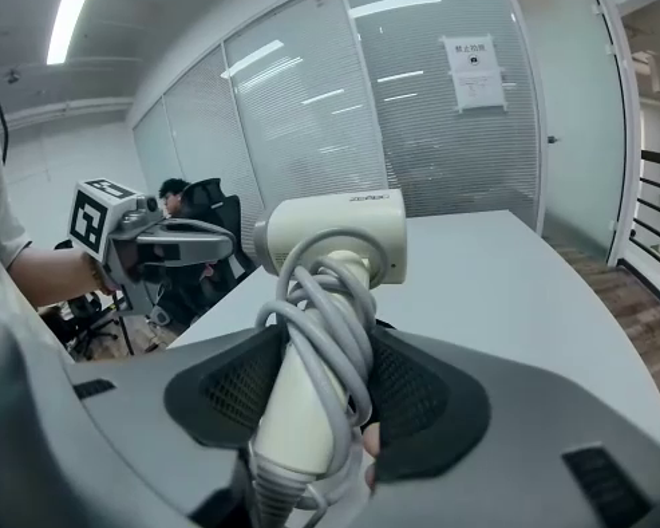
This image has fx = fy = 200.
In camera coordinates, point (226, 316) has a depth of 53.1 centimeters.
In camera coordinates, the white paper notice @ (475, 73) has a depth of 70.4 centimeters.
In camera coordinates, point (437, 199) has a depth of 120.3 centimeters.
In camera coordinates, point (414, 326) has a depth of 38.8 centimeters.
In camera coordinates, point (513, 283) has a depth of 38.4 centimeters.
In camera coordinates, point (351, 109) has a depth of 107.5 centimeters.
